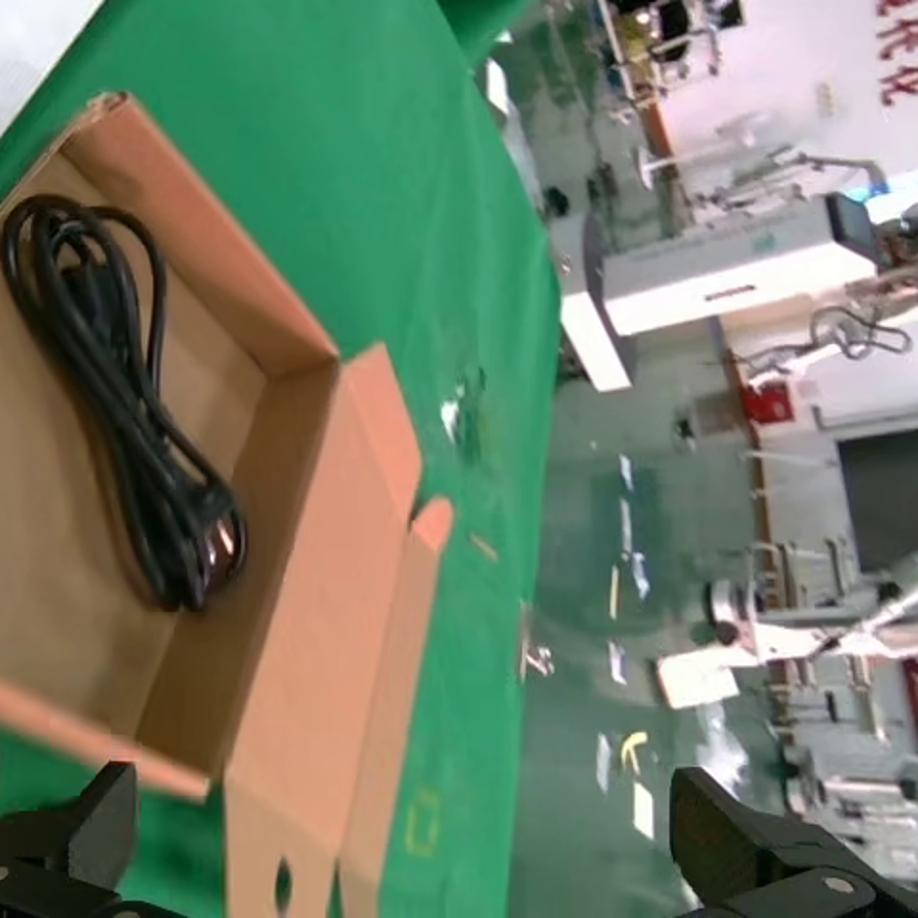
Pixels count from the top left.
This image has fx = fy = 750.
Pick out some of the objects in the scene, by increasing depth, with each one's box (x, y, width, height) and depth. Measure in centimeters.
1. black cable: [0, 195, 247, 415], 32.1 cm
2. black cable: [732, 306, 182, 67], 279.7 cm
3. white paper sheet: [633, 782, 21, 60], 342.6 cm

